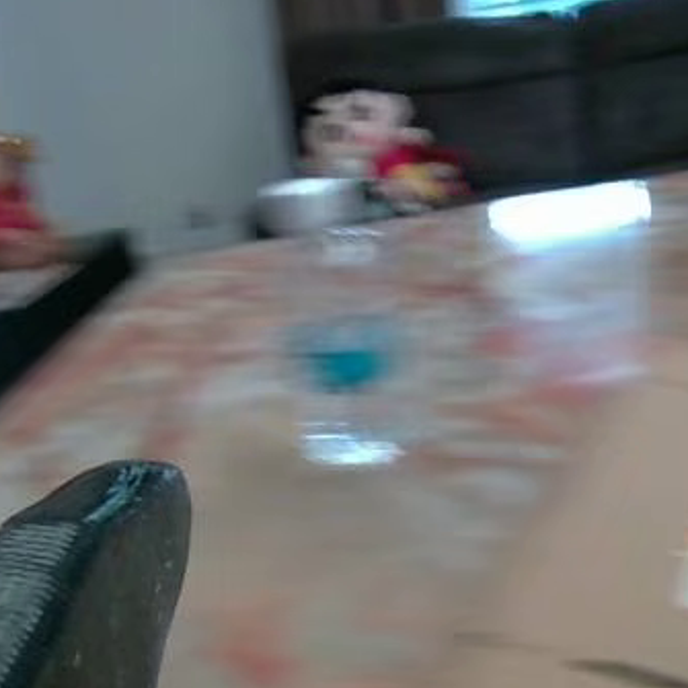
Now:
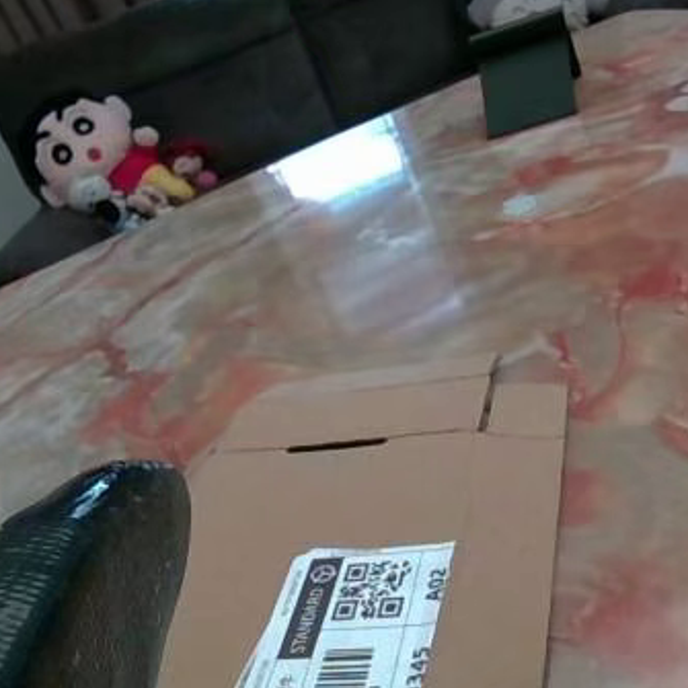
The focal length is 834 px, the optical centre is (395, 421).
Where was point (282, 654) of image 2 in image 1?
out of view
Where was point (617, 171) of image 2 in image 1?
out of view
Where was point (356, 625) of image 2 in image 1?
out of view
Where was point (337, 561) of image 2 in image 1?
out of view
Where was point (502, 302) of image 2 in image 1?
out of view
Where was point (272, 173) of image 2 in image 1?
[596, 193]
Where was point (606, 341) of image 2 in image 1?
out of view
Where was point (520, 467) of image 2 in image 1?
out of view
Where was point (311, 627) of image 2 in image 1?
out of view
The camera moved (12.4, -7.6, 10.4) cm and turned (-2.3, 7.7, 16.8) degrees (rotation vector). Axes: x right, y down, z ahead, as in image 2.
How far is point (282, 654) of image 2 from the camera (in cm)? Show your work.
Match in image 1: out of view, so can't triangulate
Depth by eye ≈ 22.9 cm
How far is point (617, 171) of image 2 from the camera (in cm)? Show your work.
Match in image 1: out of view, so can't triangulate
Depth by eye ≈ 46.1 cm
